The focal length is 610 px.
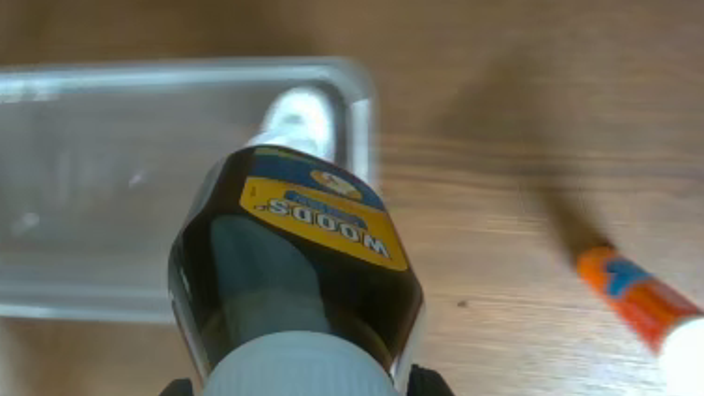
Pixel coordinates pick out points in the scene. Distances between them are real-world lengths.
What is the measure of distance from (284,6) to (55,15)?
0.161 metres

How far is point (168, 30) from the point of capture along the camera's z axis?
38.6 centimetres

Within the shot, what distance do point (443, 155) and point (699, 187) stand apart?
146mm

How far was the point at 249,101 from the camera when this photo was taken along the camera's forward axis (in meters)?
0.390

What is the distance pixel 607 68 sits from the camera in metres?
0.372

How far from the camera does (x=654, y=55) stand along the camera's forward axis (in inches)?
14.53

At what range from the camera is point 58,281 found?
42.1 centimetres

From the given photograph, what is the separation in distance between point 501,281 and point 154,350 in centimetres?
24.4

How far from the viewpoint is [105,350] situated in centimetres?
42.7

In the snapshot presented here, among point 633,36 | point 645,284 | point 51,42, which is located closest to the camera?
point 645,284

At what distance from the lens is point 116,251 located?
41.4 centimetres

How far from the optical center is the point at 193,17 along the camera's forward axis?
1.259 feet

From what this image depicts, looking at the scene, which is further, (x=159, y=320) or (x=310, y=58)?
(x=159, y=320)

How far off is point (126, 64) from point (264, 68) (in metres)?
0.096

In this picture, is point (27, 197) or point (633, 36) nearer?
point (633, 36)

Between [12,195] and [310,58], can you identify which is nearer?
[310,58]

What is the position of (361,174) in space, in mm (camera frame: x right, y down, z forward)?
(4, -15, 388)

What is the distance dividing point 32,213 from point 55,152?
0.164 ft

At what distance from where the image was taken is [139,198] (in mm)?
406

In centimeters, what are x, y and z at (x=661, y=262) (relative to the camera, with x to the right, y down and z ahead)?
(18.3, 3.8, 38.8)

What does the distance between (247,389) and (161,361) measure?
1.255ft

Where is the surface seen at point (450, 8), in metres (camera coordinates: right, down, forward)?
(0.058, -0.114, 0.372)

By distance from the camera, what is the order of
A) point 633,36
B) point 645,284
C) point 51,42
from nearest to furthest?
point 645,284
point 633,36
point 51,42
